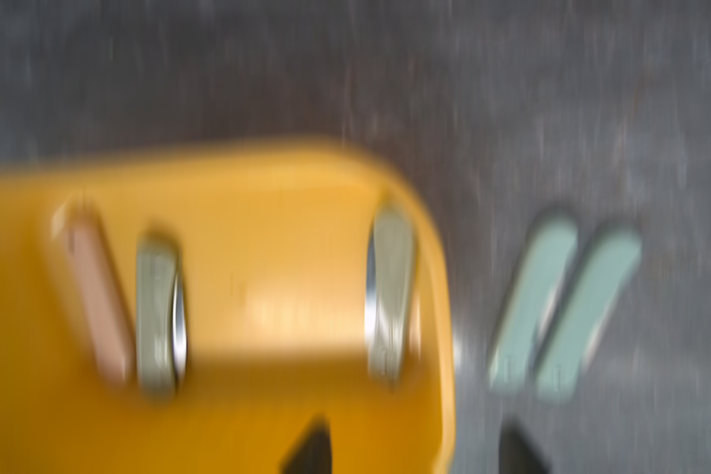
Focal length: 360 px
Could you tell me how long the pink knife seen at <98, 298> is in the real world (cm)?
9.5
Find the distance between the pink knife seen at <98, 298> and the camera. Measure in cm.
21.1
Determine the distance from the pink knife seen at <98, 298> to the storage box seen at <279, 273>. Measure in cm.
11.0
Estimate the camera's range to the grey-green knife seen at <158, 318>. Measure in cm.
21.3
